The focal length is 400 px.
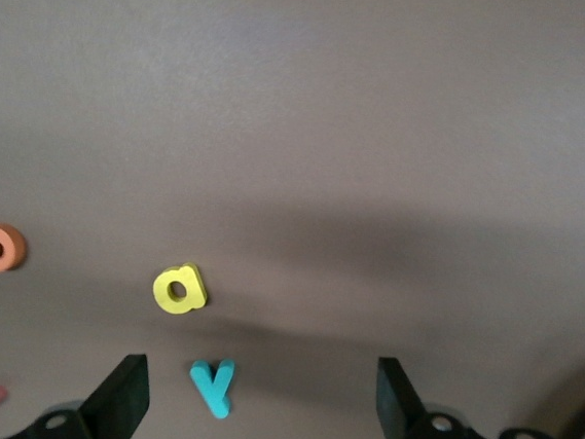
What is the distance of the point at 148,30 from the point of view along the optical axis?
0.637 ft

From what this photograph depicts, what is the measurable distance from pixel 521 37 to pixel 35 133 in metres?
0.249

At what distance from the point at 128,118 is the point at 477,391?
0.244m

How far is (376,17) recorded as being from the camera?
0.635 feet

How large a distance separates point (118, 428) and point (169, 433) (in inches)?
5.00

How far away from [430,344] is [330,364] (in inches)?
2.25

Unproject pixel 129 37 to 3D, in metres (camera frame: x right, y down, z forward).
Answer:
(-0.080, -0.089, 0.195)

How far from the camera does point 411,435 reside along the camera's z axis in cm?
10.0

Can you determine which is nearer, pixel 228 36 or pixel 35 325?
pixel 228 36

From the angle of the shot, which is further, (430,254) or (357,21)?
(430,254)

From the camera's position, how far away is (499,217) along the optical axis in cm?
21.0

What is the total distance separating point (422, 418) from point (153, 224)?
159 mm

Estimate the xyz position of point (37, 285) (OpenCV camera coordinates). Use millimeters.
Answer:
(-140, 36, 216)

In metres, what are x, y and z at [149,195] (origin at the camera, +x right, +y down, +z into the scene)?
(-0.075, -0.012, 0.208)

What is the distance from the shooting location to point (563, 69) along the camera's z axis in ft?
0.648

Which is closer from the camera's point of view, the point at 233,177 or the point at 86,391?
the point at 233,177

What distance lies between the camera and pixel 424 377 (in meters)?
0.226

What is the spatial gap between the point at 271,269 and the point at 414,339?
3.53 inches

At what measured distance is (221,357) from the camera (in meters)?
0.224

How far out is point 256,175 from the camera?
0.206 m

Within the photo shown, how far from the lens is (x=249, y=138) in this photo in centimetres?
20.3
